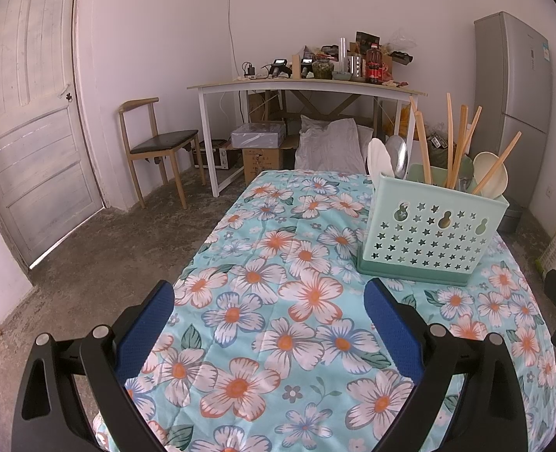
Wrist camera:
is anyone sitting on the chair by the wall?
no, the chair is empty.
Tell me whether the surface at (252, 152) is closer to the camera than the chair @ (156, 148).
Nope
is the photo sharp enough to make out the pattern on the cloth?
yes, it's sharp enough that the flowers on the cloth show up clearly.
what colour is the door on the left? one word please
white
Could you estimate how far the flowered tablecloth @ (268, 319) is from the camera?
245 millimetres
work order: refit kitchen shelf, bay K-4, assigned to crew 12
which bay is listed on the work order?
the work order lists bay K-4.
